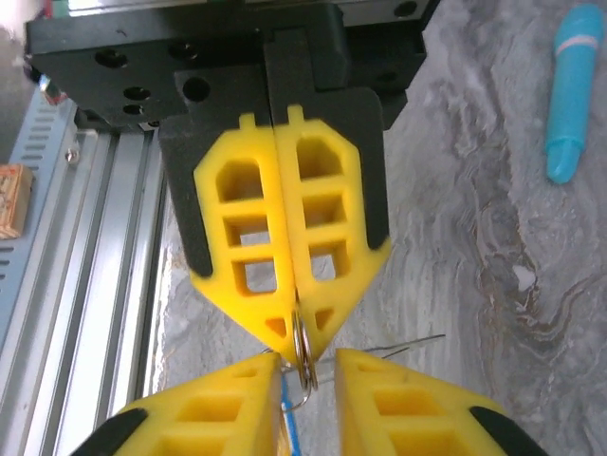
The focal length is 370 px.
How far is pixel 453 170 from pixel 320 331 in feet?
0.971

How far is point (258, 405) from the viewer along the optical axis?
0.217 ft

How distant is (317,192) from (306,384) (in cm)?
5.0

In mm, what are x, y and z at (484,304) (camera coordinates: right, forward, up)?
(141, 289, -60)

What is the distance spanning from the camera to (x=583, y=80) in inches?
14.40

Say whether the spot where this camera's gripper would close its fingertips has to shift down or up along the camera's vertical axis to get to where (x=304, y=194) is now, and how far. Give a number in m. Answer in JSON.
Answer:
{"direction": "up", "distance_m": 0.044}

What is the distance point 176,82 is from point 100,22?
0.020m

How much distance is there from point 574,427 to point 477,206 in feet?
0.580

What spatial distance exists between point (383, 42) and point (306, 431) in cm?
23.2

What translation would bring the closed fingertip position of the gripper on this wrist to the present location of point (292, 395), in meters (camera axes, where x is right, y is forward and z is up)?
(-0.009, 0.158, -0.078)

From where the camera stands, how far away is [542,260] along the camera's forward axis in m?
0.310

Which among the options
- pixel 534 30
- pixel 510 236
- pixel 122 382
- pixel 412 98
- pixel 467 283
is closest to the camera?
pixel 122 382

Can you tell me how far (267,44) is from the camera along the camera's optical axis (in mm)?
84

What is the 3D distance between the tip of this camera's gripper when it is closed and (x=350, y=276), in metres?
0.025

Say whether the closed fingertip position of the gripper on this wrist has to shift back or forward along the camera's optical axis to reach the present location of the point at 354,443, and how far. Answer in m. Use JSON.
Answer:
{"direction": "back", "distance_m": 0.026}

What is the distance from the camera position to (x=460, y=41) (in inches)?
16.93

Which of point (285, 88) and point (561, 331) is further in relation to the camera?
point (561, 331)

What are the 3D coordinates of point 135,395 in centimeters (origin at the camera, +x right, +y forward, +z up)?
(-11.3, 24.5, -11.2)

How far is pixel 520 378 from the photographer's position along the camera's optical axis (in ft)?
0.873

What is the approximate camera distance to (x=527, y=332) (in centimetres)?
28.1

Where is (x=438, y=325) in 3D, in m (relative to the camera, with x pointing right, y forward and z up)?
(0.101, 0.280, -0.073)

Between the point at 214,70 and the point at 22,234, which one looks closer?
the point at 214,70

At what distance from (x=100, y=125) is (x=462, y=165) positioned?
33.7cm

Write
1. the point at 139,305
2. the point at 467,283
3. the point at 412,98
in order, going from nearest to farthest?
1. the point at 139,305
2. the point at 467,283
3. the point at 412,98

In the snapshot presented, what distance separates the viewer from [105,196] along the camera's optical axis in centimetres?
31.1

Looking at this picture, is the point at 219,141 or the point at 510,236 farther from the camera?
the point at 510,236

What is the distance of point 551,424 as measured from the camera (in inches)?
10.00
